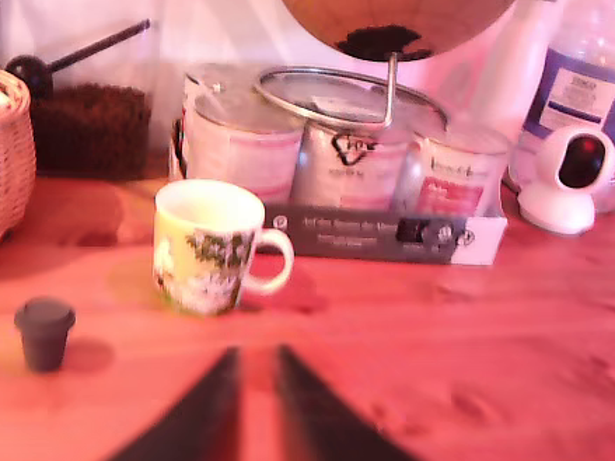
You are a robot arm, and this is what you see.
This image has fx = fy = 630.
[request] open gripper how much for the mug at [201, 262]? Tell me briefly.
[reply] The mug at [201, 262] is approximately 101 millimetres in width.
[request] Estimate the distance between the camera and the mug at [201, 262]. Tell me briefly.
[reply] The mug at [201, 262] is at a depth of 450 millimetres.
